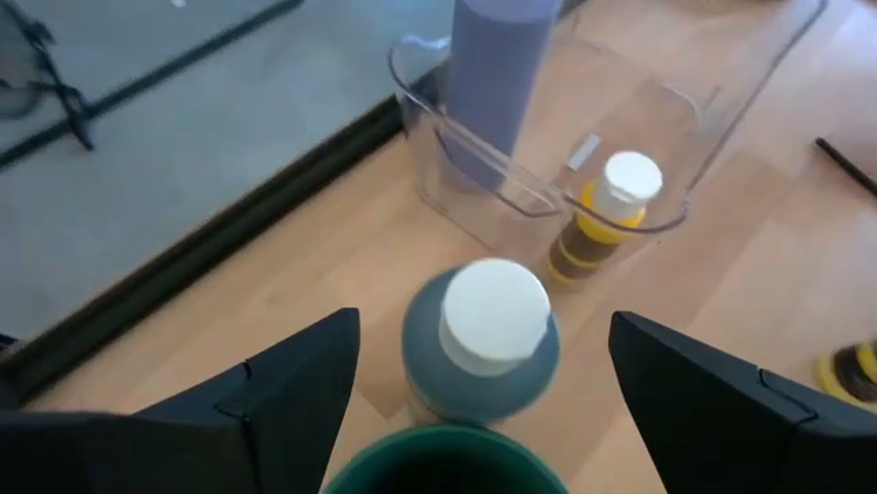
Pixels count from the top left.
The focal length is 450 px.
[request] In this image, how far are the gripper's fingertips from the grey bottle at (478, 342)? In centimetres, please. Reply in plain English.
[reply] The gap between the jaw tips and the grey bottle at (478, 342) is about 0.4cm.
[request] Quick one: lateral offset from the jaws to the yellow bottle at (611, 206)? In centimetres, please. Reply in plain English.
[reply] Measured sideways from the fingers, the position of the yellow bottle at (611, 206) is 7.1cm to the right.
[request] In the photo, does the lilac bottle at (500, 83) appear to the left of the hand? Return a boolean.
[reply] False
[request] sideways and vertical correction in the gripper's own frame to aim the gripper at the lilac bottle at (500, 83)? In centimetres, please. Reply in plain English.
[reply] The sideways and vertical offset from the gripper's axis to the lilac bottle at (500, 83) is 2.0cm to the right and 5.9cm up.
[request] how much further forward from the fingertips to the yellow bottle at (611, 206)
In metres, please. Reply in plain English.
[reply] Moving straight along its axis, the tool tip reaches the level of the yellow bottle at (611, 206) after 0.112m.
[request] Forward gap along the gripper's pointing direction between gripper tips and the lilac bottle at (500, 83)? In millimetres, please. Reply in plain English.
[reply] The forward distance from the fingertips along the tool axis to the lilac bottle at (500, 83) is 150mm.
